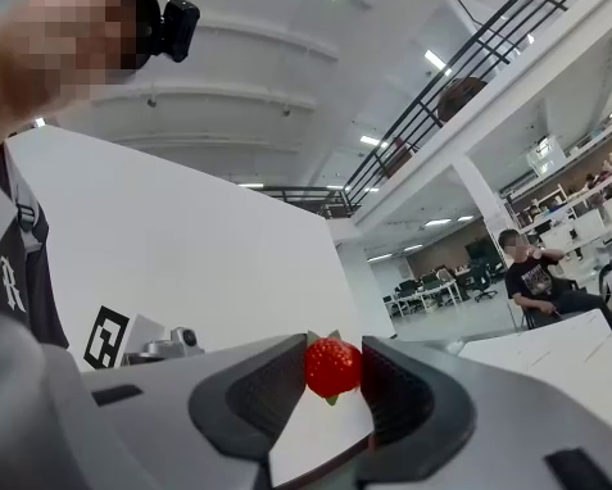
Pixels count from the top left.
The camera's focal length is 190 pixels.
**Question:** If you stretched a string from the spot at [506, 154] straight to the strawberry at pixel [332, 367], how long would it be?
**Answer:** 406.9 cm

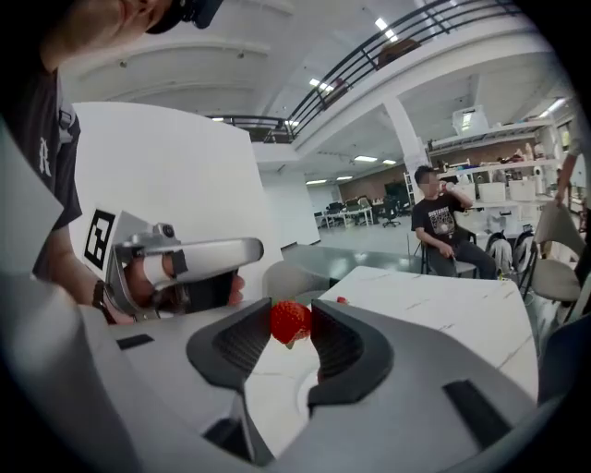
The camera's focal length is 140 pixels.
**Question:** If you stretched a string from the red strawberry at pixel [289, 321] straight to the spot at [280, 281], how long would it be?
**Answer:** 80.3 cm

